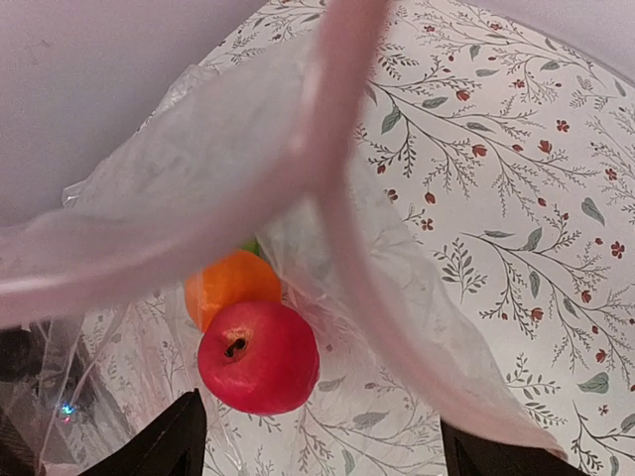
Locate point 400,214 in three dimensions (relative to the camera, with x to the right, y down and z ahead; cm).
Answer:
(7.5, -2.0, 30.5)

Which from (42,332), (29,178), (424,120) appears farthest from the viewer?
(29,178)

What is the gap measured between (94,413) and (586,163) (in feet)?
2.096

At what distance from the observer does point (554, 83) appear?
0.301 m

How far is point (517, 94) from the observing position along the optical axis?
0.310 m

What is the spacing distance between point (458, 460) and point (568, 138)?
342mm

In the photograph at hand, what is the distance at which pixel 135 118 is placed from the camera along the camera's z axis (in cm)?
49.4

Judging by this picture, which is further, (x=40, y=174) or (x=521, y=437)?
(x=40, y=174)

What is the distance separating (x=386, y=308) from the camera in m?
0.280

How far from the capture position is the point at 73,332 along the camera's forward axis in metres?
0.375

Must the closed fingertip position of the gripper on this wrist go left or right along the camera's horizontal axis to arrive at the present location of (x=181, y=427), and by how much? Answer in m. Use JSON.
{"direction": "left", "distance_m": 0.038}

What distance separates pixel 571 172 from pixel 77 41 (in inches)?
25.41

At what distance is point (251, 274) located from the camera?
25.5 cm

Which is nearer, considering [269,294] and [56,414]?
[269,294]

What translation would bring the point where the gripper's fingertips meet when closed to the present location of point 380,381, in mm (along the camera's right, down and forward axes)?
(50, 69, 169)

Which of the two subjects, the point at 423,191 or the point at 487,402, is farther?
the point at 423,191

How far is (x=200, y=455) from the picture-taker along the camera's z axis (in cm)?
8.5

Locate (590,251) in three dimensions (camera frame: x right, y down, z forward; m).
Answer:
(0.249, 0.014, 0.241)

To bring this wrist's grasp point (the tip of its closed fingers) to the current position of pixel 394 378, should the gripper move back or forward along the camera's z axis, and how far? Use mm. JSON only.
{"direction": "forward", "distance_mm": 167}

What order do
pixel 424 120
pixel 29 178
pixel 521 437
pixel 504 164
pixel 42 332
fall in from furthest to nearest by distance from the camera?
pixel 29 178, pixel 42 332, pixel 424 120, pixel 504 164, pixel 521 437

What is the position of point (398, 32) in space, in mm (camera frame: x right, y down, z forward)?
(105, -271, 384)

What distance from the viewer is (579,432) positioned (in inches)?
7.66

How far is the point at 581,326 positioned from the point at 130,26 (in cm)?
67.8

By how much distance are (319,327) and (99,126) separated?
1.532 feet

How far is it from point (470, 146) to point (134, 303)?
41.3 centimetres

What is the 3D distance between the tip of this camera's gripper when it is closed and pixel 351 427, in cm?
19.7

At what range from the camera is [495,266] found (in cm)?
26.6
